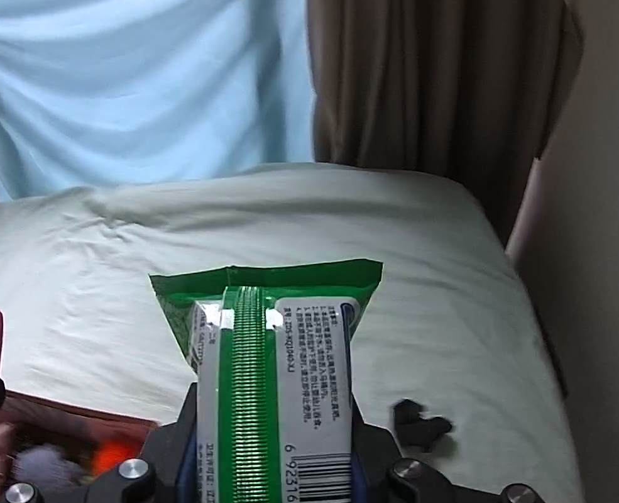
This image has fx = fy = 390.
Which one is less deep in the scene, the spot at pixel (46,302) or the spot at pixel (114,0)?
The spot at pixel (46,302) is closer.
Distance between the spot at pixel (114,0) and the spot at pixel (236,51) please
It comes to 35.1 cm.
Report the depth value at the spot at pixel (137,177).
The depth is 105.9 cm.
